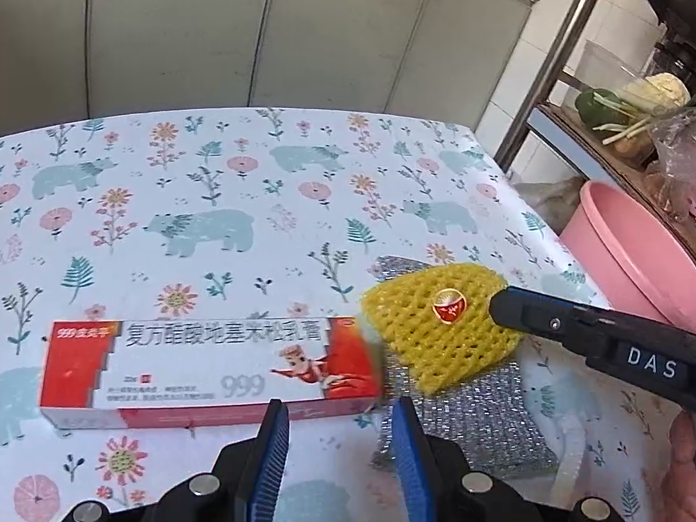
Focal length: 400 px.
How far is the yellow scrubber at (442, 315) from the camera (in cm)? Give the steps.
Physical span ≈ 5.8 cm
Endpoints: (421, 270), (471, 374)
Span in the image = √((471 − 421)² + (374 − 270)²) = 115 px
Distance = focal length × physical span / span in the image = 400 × 5.8 / 115 = 20.2 cm
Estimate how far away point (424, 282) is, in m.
0.20
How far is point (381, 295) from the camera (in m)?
0.19
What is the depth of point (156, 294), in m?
0.19
